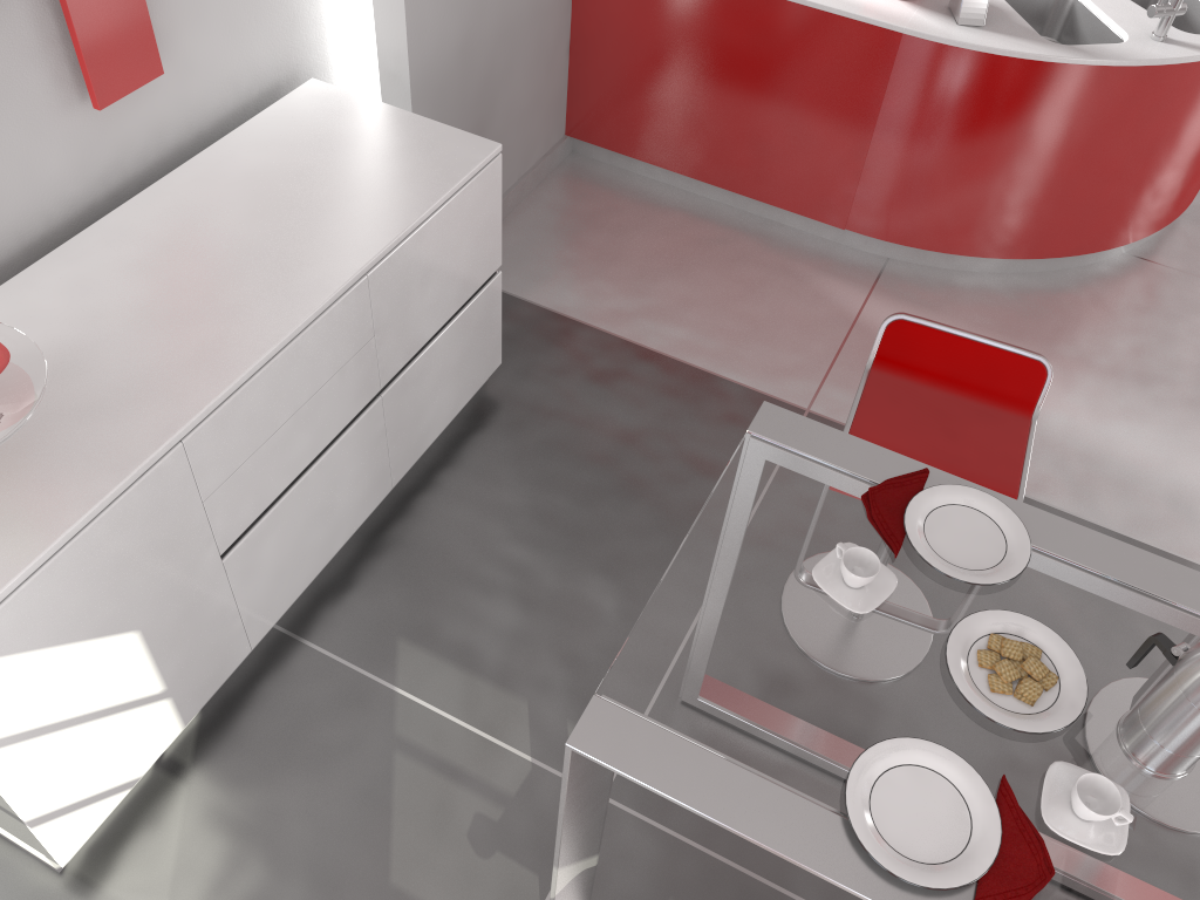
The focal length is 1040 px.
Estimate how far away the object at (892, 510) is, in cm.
181.6
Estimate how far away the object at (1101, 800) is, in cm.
143.4
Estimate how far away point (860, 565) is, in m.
1.66
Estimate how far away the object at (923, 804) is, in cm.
143.6
